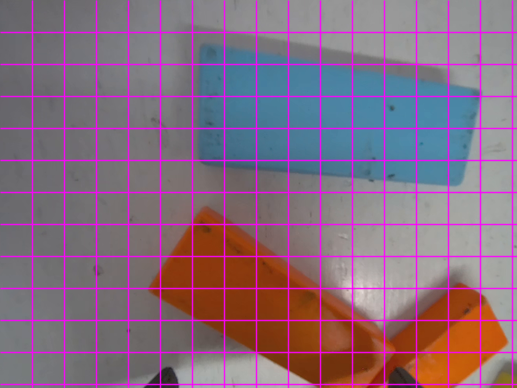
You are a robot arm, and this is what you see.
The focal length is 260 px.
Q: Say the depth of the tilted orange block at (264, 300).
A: 86 millimeters
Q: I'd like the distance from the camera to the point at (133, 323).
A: 96 millimeters
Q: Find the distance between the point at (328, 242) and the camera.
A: 99 millimeters
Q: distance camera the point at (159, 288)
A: 81 millimeters
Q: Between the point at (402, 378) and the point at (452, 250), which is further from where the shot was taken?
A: the point at (452, 250)
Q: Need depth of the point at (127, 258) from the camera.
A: 92 millimeters
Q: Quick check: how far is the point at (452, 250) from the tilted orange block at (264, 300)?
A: 83 millimeters
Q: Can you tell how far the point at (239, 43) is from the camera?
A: 86 millimeters
